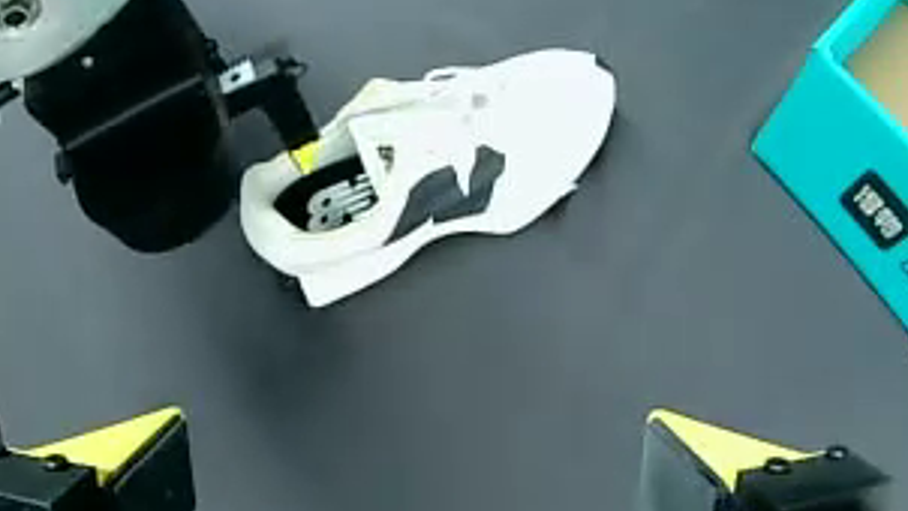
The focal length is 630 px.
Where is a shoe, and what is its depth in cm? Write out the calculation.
Position in the image: (455, 151)
Endpoints: (244, 234), (614, 90)
Apparent span = √((614 - 244)² + (234 - 90)²) = 397 px
Actual span ≈ 28.3 cm
Distance = focal length · actual span / apparent span = 630 · 28.3 / 397 = 44.9 cm
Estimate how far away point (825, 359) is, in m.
0.391
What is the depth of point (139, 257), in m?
0.498
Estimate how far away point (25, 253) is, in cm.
51.7
